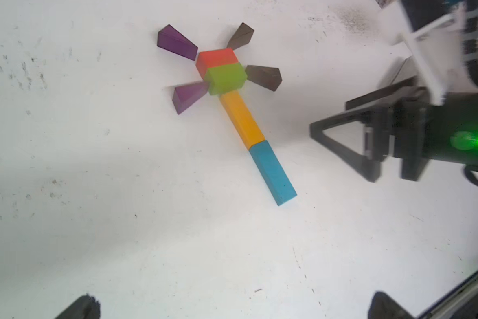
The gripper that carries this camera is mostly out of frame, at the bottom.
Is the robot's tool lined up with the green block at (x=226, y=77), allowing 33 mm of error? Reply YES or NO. YES
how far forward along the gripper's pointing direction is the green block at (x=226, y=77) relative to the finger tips roughly 36.7 cm
